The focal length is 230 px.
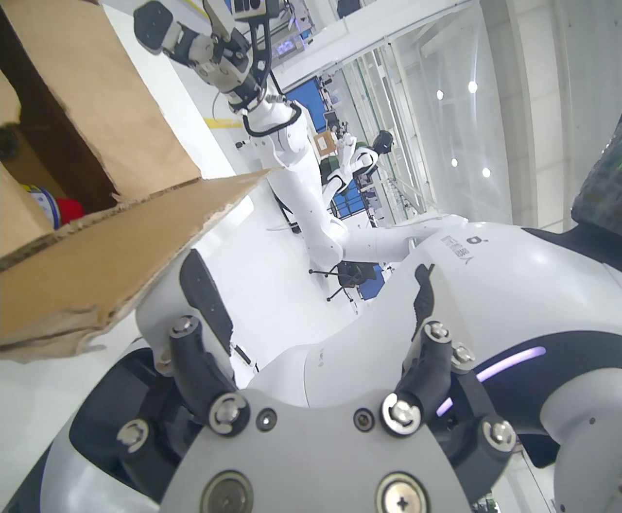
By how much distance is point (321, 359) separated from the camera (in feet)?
1.339

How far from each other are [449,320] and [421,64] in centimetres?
736.0

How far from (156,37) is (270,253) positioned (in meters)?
2.088

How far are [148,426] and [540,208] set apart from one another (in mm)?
6504

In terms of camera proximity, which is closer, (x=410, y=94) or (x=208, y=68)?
(x=208, y=68)

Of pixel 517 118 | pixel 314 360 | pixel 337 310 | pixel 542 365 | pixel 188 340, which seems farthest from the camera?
pixel 517 118

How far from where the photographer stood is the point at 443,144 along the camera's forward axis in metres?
5.957

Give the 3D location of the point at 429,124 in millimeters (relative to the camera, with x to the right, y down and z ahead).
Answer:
(2866, -3398, 5832)

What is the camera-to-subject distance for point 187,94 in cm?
65.8

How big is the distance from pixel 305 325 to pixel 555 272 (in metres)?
2.332

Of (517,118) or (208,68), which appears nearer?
(208,68)

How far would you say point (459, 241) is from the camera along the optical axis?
307mm

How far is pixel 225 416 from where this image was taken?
5.7 centimetres

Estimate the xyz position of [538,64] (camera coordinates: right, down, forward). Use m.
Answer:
(3.607, -3.147, 3.314)

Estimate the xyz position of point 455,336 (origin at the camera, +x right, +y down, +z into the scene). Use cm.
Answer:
(5.2, 3.0, 8.6)

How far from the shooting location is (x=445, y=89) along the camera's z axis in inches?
209.75

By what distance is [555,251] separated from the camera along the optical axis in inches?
9.88

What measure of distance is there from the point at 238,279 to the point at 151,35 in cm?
160.3

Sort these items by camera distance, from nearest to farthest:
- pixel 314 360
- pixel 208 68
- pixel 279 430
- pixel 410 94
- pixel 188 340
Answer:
pixel 279 430 → pixel 188 340 → pixel 208 68 → pixel 314 360 → pixel 410 94

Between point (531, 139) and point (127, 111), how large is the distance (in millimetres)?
5937

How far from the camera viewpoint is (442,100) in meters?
5.470

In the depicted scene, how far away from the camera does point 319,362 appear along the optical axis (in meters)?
0.409

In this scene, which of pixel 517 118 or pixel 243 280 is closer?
pixel 243 280
